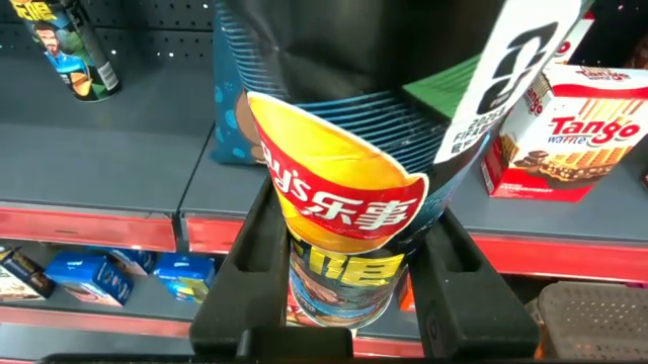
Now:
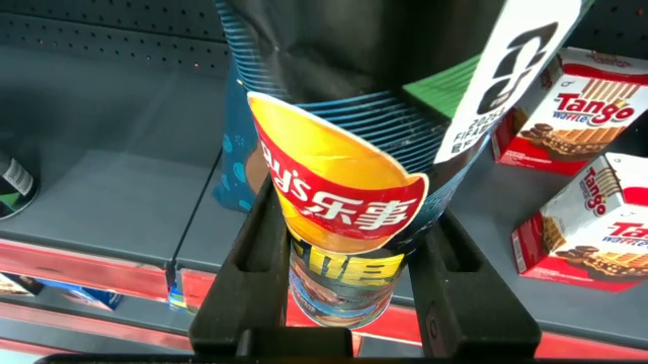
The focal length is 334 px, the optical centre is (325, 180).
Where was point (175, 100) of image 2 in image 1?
[170, 84]
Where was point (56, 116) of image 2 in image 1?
[62, 107]
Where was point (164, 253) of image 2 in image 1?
[169, 205]
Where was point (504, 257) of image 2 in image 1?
[475, 183]
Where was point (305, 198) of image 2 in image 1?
on the gripper
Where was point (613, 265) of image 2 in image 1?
[564, 169]
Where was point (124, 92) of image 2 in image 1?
[122, 82]
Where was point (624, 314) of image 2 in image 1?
[583, 219]
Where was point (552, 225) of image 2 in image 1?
[507, 140]
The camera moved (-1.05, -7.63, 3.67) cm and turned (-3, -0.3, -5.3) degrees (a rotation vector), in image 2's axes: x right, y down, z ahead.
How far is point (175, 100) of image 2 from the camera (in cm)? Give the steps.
Match in image 1: (170, 84)
Lens distortion: small
With the camera's turn undone = (170, 84) rotated by (3, 0.3, 5.3) degrees = (180, 51)
Parallax in y = 51 - 100 = -49 px
Pixels from centre = 51 - 180 = -129 px
Depth = (focal length · move down - pixels from centre · move ahead) / parallax = (334 · (-7.63) - (-129) · 3.67) / (-49) = (-2548.42 - (-473.43)) / (-49) = -2074.99 / (-49) = 42.3 cm
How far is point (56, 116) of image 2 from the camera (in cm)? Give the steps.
Match in image 1: (62, 107)
Lens distortion: small
With the camera's turn undone = (62, 107) rotated by (3, 0.3, 5.3) degrees = (70, 64)
Parallax in y = 64 - 116 = -52 px
Pixels from centre = 64 - 180 = -116 px
Depth = (focal length · move down - pixels from centre · move ahead) / parallax = (334 · (-7.63) - (-116) · 3.67) / (-52) = (-2548.42 - (-425.72)) / (-52) = -2122.7 / (-52) = 40.8 cm
